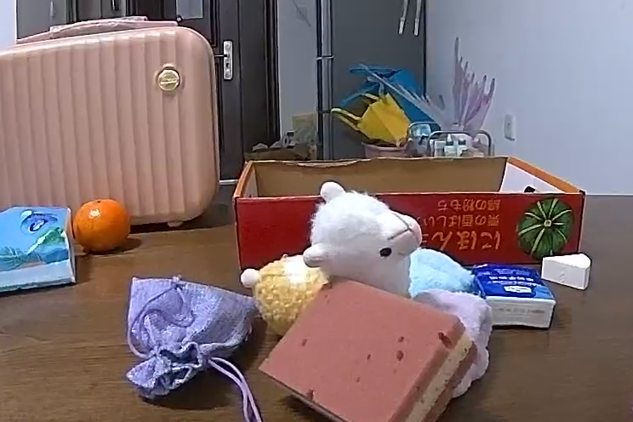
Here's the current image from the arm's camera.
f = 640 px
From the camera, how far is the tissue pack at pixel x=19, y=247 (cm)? Estimated at 51.9 cm.
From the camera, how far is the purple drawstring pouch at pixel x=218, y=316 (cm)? Estimated at 39.0 cm.
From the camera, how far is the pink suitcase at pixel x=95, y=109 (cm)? Estimated at 65.7 cm.
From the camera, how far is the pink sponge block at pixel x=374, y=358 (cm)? Estimated at 30.9 cm.
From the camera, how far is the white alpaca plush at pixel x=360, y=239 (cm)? Estimated at 34.6 cm.
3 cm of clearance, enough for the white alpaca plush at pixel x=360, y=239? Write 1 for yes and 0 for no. 0
